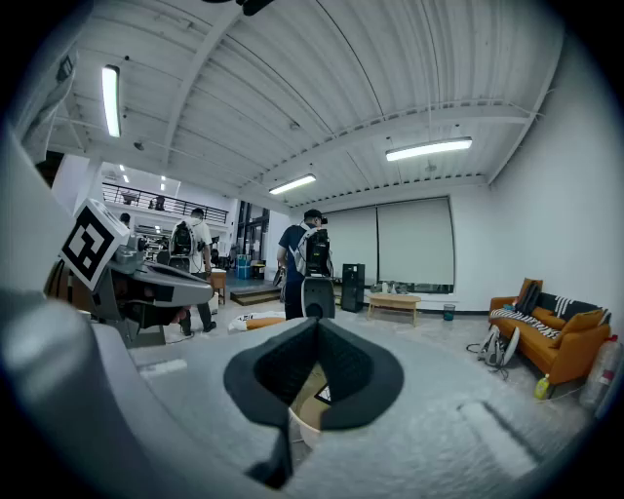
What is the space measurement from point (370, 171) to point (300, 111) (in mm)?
1903

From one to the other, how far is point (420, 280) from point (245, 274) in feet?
19.160

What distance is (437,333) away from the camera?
1798mm

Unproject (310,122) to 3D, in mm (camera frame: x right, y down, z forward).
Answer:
(-77, -1736, 1733)

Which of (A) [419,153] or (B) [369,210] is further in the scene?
(B) [369,210]

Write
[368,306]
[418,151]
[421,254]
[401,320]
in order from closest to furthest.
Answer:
[418,151] < [401,320] < [421,254] < [368,306]

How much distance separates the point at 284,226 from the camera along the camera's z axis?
218.14 inches

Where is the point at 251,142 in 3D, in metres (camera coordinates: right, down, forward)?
(-1.103, -1.743, 2.101)

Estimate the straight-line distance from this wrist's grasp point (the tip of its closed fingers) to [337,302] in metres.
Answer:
3.878

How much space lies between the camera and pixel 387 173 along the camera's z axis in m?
2.906

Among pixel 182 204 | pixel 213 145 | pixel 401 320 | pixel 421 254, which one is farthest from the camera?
pixel 182 204

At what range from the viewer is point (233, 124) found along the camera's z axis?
165.2 centimetres

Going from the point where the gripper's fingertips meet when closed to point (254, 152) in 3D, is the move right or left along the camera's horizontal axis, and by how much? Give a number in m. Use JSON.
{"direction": "left", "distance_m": 1.123}

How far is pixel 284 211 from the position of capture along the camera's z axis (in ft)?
17.150

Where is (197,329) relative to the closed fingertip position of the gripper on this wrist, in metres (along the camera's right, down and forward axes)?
(-1.867, 1.290, 1.670)

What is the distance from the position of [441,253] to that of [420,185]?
168.9 cm

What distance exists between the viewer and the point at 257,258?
270.74 inches

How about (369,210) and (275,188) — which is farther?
(369,210)

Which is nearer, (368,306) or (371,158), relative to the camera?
(371,158)

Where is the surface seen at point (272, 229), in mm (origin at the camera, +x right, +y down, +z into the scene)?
(-1779, -643, 5894)

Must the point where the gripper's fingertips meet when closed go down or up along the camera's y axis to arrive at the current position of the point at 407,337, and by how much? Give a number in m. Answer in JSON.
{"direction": "down", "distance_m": 1.391}

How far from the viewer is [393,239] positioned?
3542 millimetres

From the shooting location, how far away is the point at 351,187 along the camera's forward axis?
145.44 inches

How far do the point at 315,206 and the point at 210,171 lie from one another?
317.2 centimetres

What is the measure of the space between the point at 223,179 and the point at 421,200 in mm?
5082

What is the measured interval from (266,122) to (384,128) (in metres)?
1.648

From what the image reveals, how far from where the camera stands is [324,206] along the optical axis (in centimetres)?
458.4
